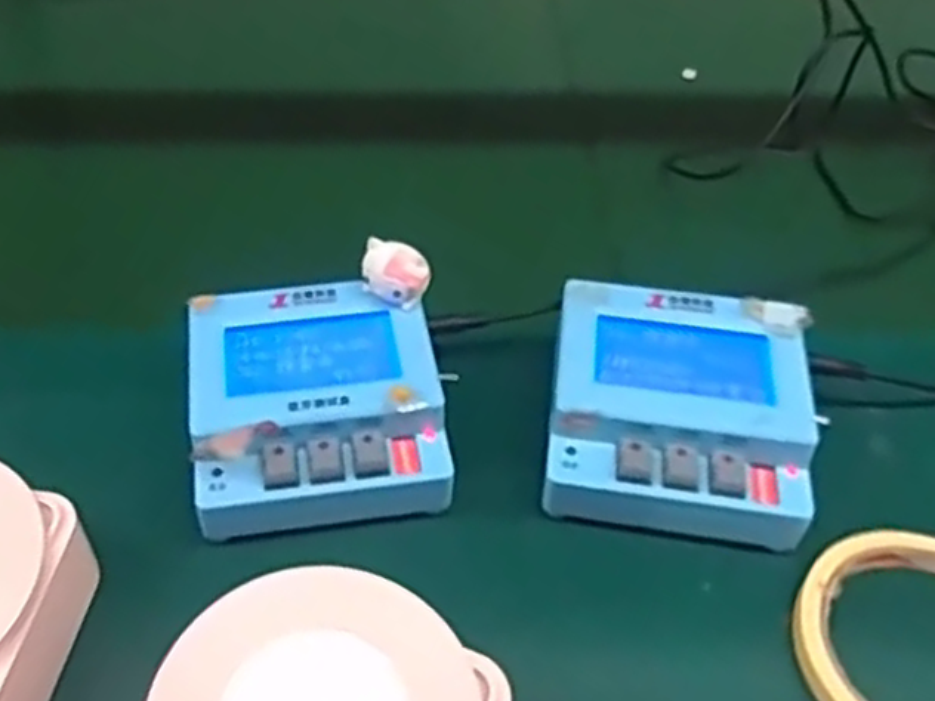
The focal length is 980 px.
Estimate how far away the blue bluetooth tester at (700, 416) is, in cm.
40.9
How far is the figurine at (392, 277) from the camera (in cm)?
42.4
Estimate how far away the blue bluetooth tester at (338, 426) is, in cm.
41.0
